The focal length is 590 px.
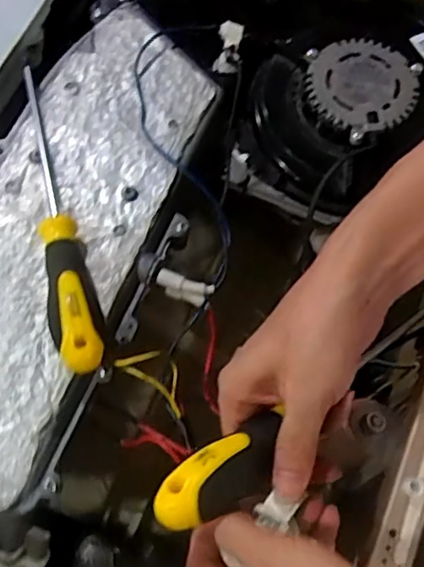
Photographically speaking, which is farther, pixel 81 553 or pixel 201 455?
pixel 81 553

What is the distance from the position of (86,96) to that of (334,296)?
246mm

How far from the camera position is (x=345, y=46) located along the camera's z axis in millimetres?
480

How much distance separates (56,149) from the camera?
413mm

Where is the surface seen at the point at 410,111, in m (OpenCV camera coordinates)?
(0.143, -0.124, 0.460)

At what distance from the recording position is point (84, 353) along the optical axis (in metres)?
0.332

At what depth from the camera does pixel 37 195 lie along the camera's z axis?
40.0cm

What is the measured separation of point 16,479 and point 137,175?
0.714ft

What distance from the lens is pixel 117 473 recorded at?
1.407ft

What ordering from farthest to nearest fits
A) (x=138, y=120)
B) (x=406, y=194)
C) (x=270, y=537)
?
1. (x=138, y=120)
2. (x=406, y=194)
3. (x=270, y=537)

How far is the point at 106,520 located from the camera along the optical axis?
42.1 centimetres

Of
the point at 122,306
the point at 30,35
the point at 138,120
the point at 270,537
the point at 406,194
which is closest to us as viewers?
the point at 270,537

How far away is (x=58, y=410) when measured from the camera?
1.128 ft

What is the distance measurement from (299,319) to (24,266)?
184 mm

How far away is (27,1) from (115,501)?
1.317ft

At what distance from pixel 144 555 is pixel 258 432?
0.170 metres

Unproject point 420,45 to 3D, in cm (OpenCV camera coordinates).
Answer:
(16.4, -18.7, 50.8)

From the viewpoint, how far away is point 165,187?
0.413 metres

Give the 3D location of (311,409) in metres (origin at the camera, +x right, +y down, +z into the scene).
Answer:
(0.049, 0.063, 0.294)

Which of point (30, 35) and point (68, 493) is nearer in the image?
point (68, 493)

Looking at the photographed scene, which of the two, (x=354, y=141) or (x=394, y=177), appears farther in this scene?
(x=354, y=141)

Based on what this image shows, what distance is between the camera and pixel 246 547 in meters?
0.266

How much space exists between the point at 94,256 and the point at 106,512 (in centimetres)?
19.4
